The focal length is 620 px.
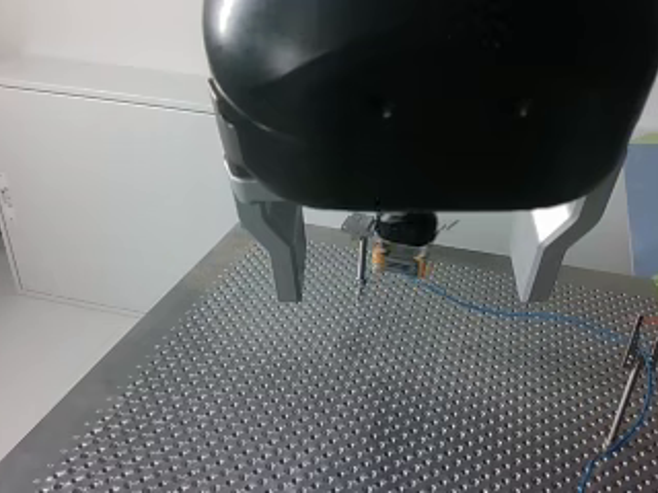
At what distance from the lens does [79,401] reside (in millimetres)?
698

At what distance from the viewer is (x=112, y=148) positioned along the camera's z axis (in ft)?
5.607

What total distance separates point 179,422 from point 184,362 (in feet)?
0.327

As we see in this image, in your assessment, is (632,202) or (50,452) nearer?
(50,452)

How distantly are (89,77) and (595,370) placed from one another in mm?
1526

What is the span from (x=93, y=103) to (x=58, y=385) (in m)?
0.755

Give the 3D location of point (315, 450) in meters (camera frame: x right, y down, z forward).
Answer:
(-0.014, 0.211, 0.641)

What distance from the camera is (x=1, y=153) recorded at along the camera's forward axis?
1829mm

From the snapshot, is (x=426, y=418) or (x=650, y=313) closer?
(x=426, y=418)

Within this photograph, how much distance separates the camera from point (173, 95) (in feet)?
5.409

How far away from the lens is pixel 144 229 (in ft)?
5.929

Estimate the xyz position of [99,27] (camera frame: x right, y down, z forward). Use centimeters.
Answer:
(-65.0, -62.2, 184.4)

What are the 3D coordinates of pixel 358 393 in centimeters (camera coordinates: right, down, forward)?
(3.5, 17.1, 72.1)

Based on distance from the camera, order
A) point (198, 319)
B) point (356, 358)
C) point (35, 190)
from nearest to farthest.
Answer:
point (356, 358) → point (198, 319) → point (35, 190)

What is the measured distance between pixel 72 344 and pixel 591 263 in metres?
1.455

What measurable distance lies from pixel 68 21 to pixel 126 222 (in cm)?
60.4

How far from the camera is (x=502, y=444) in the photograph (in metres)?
0.653

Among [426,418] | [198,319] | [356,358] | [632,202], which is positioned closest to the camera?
[426,418]

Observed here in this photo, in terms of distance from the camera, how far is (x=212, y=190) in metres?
1.679

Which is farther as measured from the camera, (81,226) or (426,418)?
(81,226)

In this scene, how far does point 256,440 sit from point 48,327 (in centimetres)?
150.6

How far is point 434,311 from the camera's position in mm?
876

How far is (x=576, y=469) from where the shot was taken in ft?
2.054
